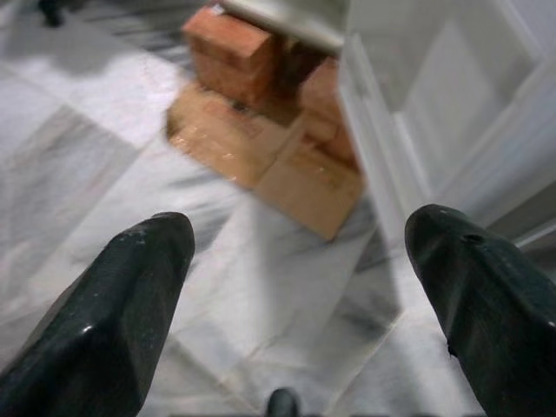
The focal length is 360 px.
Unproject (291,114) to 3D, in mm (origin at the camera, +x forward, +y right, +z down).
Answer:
(957, 30, -263)

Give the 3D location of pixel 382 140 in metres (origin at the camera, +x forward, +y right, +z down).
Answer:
(0.518, 0.151, -0.104)

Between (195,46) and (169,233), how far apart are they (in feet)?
2.999

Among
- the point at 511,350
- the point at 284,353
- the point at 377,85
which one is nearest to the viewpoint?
the point at 511,350

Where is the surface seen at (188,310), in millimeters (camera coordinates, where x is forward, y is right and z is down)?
(764, -200, 216)

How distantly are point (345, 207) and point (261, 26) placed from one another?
48.1 cm

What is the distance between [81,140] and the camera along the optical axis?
945mm

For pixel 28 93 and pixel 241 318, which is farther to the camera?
pixel 28 93

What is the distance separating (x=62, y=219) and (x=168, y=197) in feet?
0.873

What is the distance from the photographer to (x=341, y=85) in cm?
63.7

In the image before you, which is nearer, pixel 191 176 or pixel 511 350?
pixel 511 350

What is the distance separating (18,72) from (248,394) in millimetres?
1116

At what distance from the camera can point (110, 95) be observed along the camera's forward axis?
1.001 m

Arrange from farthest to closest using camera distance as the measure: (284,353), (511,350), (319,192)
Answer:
(319,192)
(284,353)
(511,350)

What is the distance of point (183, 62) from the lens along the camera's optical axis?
1.050 metres

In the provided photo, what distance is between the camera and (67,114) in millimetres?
979

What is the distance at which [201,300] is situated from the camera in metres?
0.773

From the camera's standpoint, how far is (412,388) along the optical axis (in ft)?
2.279

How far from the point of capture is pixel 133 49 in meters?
1.076

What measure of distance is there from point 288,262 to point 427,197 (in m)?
0.421

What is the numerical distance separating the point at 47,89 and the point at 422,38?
1036 millimetres

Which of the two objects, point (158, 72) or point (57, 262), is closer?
point (57, 262)

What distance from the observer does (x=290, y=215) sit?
33.63 inches
